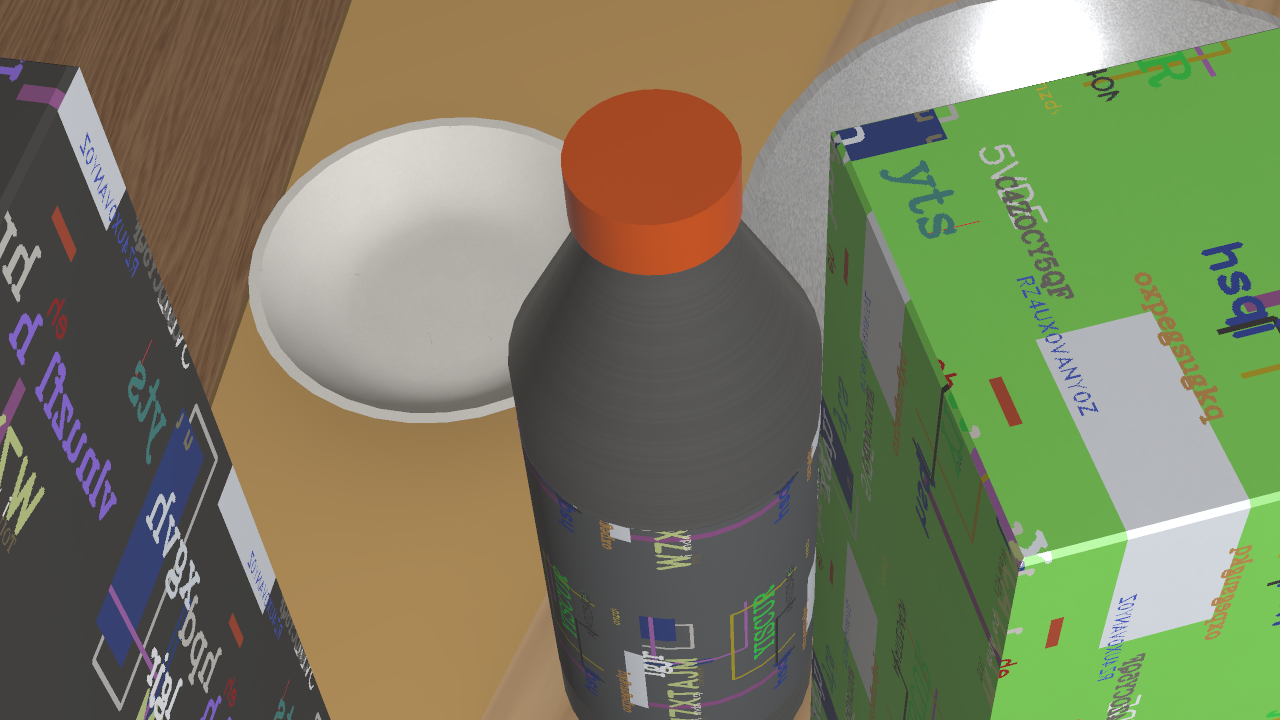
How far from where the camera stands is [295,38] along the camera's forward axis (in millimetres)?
1530

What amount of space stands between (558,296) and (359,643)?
6.35 inches

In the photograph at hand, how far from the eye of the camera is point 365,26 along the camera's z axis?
24.29 inches

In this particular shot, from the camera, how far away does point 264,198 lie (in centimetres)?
143.8

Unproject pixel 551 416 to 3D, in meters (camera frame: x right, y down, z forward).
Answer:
(-0.016, 0.010, 0.371)

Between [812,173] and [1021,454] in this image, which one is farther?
[812,173]

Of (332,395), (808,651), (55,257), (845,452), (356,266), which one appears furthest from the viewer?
(356,266)

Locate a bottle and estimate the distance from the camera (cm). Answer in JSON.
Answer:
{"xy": [670, 427], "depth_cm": 36.2}

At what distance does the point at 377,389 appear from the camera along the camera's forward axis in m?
0.529

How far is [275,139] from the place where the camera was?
1.471 m

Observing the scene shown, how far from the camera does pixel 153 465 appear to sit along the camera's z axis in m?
0.250

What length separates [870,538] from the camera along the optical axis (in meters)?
0.335

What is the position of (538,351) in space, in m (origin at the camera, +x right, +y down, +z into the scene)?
(-0.018, -0.002, 0.371)

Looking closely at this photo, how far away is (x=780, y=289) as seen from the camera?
1.215 ft

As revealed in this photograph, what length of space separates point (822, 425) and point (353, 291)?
23.0 centimetres

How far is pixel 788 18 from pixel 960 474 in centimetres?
36.1

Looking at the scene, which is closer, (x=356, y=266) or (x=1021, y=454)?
(x=1021, y=454)

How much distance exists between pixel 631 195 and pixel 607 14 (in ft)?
0.946
